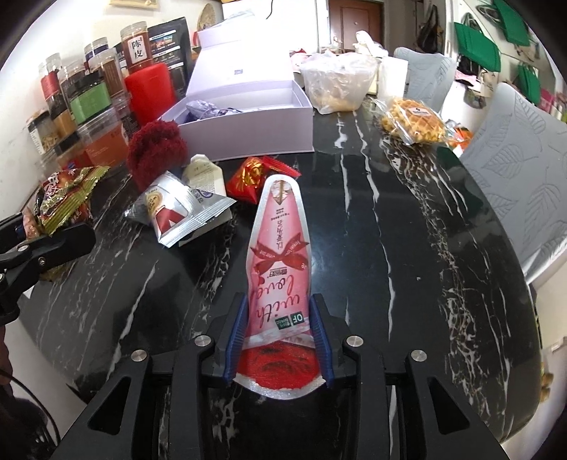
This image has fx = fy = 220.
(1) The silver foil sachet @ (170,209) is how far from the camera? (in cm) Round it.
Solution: 13 cm.
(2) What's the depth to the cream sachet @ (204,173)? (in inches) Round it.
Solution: 8 in.
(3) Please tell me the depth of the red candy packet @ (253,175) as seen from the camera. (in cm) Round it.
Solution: 18 cm.
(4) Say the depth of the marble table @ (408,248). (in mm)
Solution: 152 mm.
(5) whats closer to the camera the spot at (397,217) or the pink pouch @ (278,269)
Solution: The pink pouch @ (278,269).
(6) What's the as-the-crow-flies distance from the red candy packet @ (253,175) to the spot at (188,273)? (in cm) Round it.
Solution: 10 cm.
